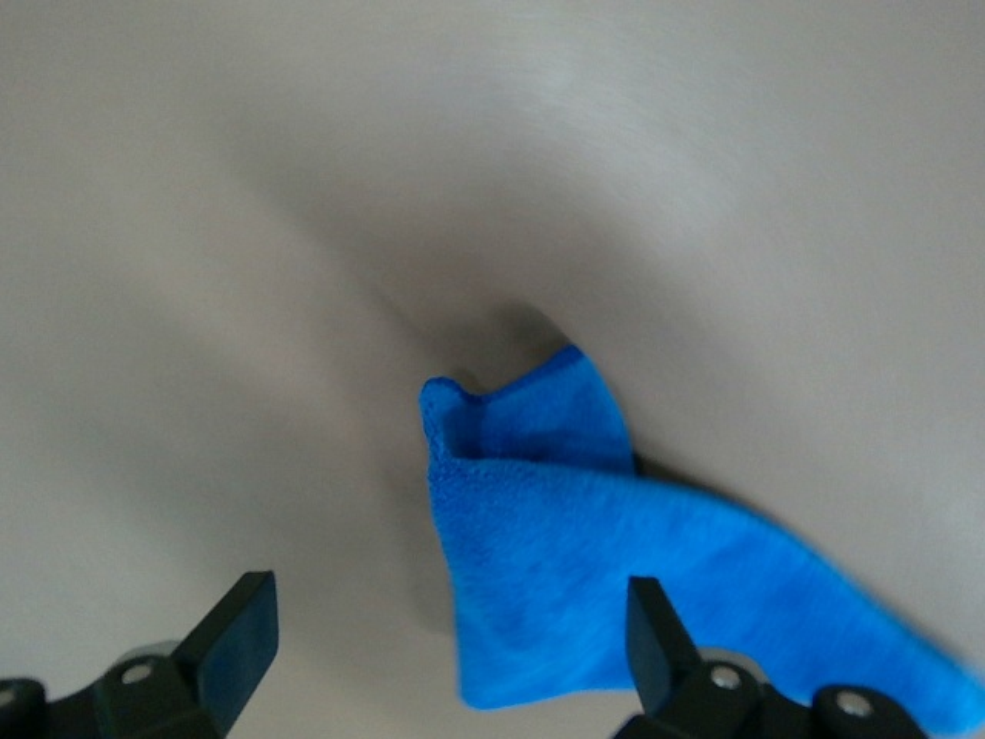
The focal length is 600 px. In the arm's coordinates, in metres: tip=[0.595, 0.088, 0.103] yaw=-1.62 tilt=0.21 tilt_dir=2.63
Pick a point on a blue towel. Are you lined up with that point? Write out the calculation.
Blue towel: pixel (548, 519)
Going straight down, the gripper lands at: (475, 509)
Offset right in the image: about 0.025 m
Offset up in the image: about -0.009 m
Image right, in the arm's axes = (cos(yaw), sin(yaw)) = (cos(-1.62), sin(-1.62)) = (-0.049, -0.999)
Image up, in the arm's axes = (-sin(yaw), cos(yaw)) = (0.999, -0.049)
Move = offset right * image right + offset up * image up = 0.025 * (-0.049, -0.999) + (-0.009) * (0.999, -0.049) = (-0.010, -0.025) m
Goal = tip + move = (0.595, 0.088) + (-0.010, -0.025) = (0.585, 0.063) m
Length of the move = sqrt((-0.010)^2 + (-0.025)^2) = 0.027 m
Lined up (within 0.02 m)? 0.027 >= 0.02, so no
